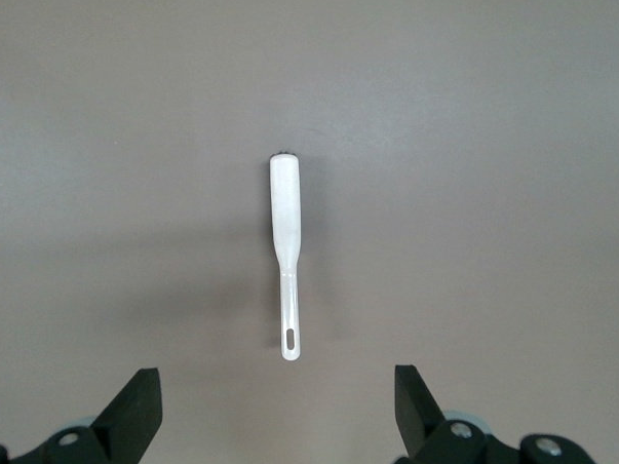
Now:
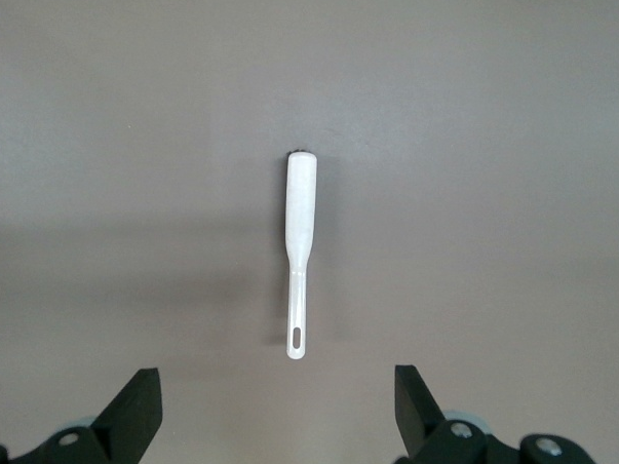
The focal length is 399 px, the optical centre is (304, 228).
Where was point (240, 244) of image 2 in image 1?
[232, 250]
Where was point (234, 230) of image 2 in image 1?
[225, 236]
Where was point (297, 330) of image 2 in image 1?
[290, 331]
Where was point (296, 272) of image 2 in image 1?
[286, 274]
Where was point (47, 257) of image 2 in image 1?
[48, 274]
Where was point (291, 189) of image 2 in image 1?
[275, 192]
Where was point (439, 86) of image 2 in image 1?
[419, 77]
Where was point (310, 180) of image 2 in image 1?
[293, 181]
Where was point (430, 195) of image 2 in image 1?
[419, 187]
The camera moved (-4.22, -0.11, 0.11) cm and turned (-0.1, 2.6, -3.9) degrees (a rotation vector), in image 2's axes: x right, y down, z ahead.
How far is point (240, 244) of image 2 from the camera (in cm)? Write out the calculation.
Same point in image 1: (232, 250)
Lens distortion: small
Corrected for the turn = (232, 250) rotated by (0.1, -2.6, 3.9) degrees = (212, 244)
Disparity in x = 212 - 240 = -28 px
Pixels from centre = 212 - 304 = -92 px
Depth = (focal length * move right - pixels from centre * move ahead) / disparity = (399 * (-4.22) - (-92) * 0.11) / (-28) = (-1683.78 - (-10.12)) / (-28) = -1673.66 / (-28) = 59.8 cm
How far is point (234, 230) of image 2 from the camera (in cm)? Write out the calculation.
Same point in image 1: (225, 236)
Lens distortion: small
Corrected for the turn = (225, 236) rotated by (0.1, -2.6, 3.9) degrees = (206, 229)
Disparity in x = 206 - 234 = -28 px
Pixels from centre = 206 - 304 = -98 px
Depth = (focal length * move right - pixels from centre * move ahead) / disparity = (399 * (-4.22) - (-98) * 0.11) / (-28) = (-1683.78 - (-10.78)) / (-28) = -1673 / (-28) = 59.8 cm
